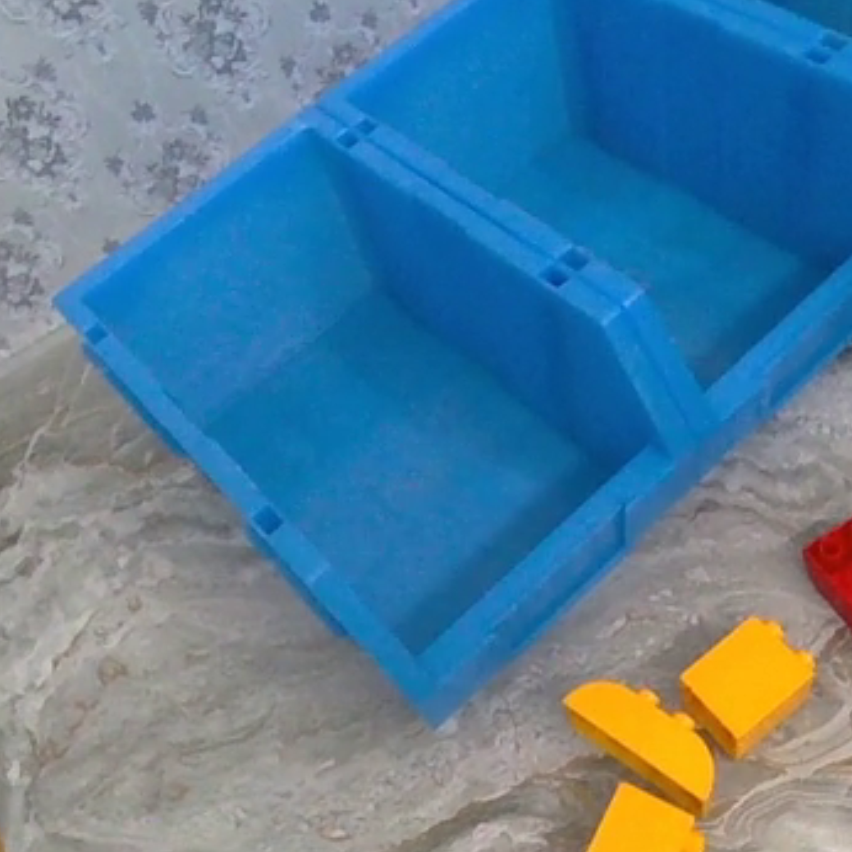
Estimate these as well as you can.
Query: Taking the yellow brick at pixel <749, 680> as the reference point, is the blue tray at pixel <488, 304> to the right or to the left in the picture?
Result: Left.
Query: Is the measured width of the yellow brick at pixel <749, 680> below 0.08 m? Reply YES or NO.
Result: YES.
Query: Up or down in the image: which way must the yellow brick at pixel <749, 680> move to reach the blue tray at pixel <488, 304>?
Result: Up.
